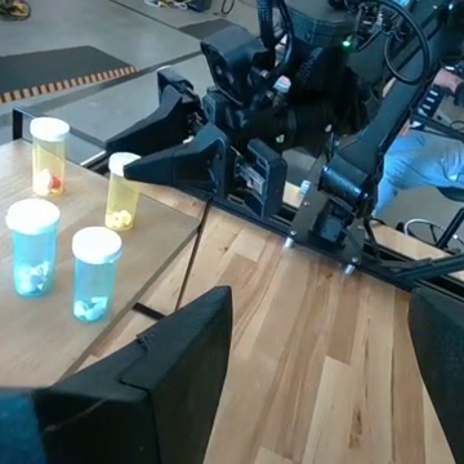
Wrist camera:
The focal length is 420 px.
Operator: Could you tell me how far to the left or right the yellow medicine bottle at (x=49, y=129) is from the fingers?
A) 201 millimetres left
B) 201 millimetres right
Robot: A)
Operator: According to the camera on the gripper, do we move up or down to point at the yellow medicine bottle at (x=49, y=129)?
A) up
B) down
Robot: A)
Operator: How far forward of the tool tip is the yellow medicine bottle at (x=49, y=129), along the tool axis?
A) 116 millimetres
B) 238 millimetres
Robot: B)
